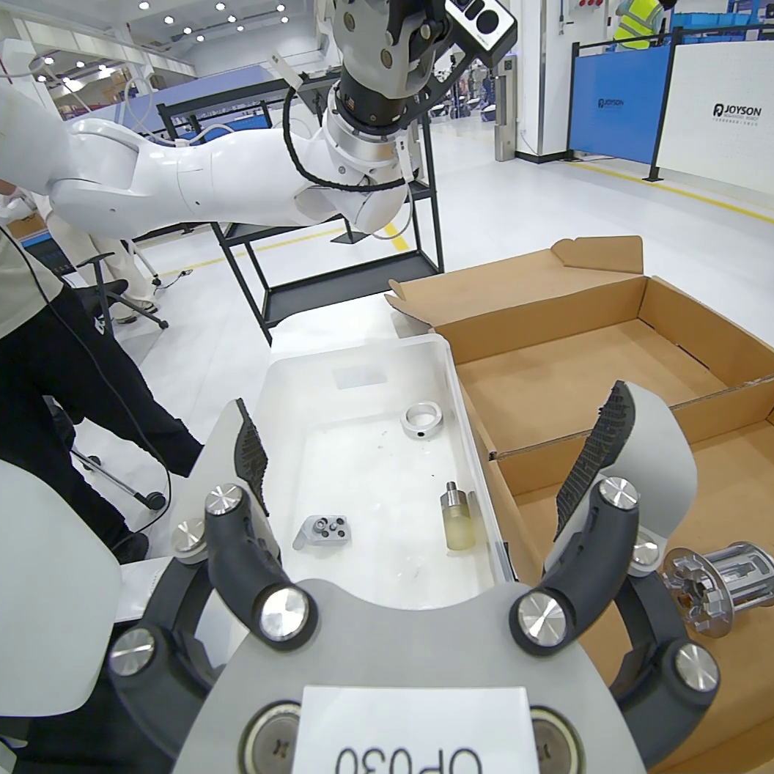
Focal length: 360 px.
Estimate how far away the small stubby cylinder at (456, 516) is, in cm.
30.9
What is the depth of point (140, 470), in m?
1.37
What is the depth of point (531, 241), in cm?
254.0
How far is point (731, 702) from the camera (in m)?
0.20
